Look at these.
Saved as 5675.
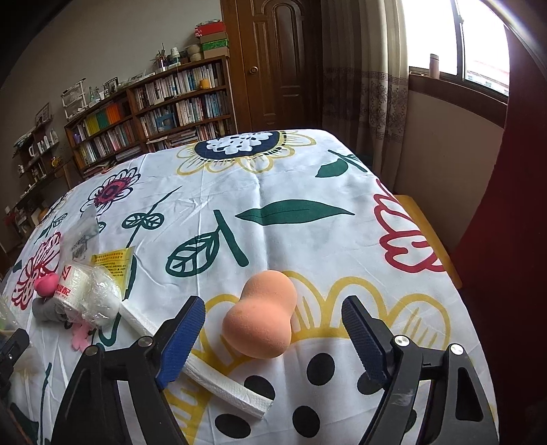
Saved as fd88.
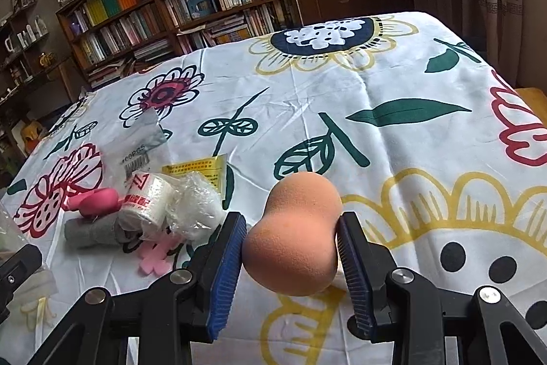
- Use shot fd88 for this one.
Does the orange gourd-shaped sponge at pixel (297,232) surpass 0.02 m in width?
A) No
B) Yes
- B)
